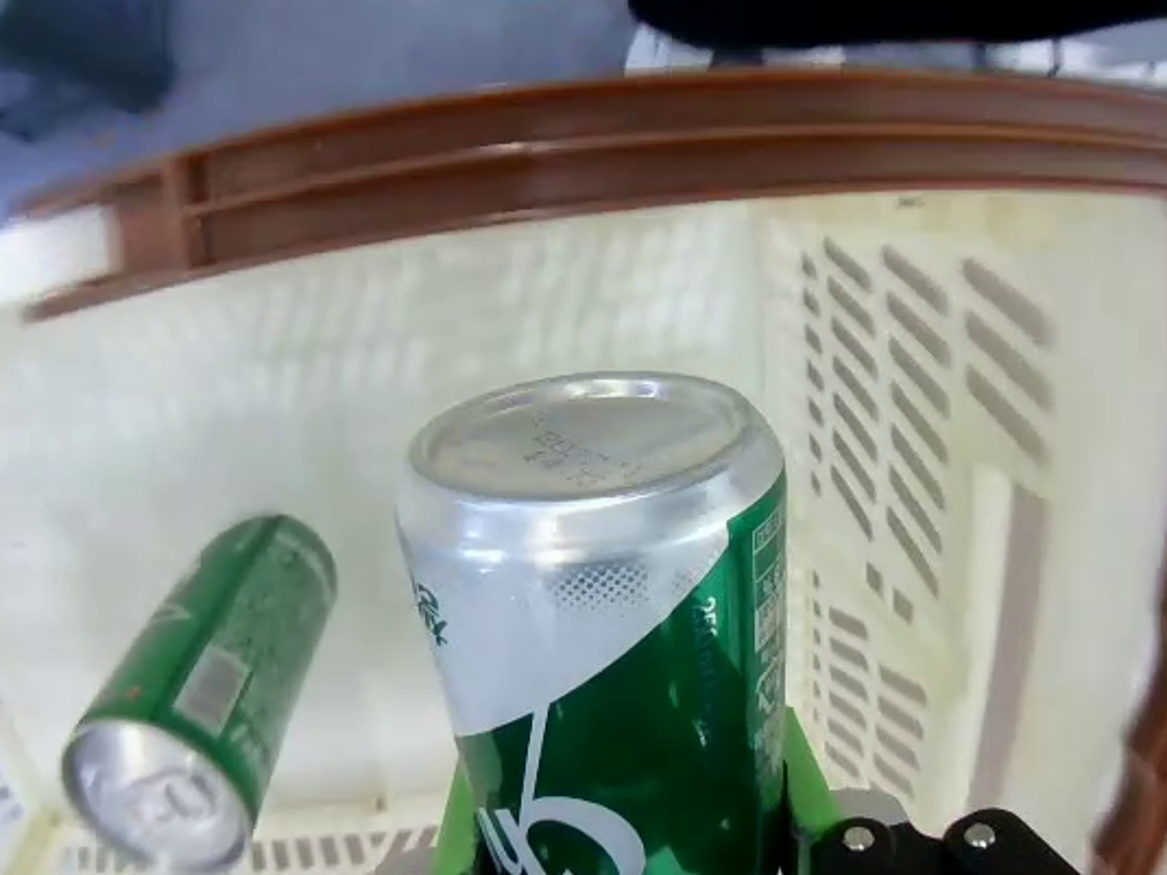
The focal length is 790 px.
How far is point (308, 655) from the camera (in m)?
0.24
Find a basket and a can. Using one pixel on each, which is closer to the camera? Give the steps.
Basket: pixel (1006, 577), depth ≈ 17.8 cm
Can: pixel (594, 518), depth ≈ 7.9 cm
Compare the depths: 7.9 < 17.8
Closer: can
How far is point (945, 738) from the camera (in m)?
0.20
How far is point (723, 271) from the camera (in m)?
0.27
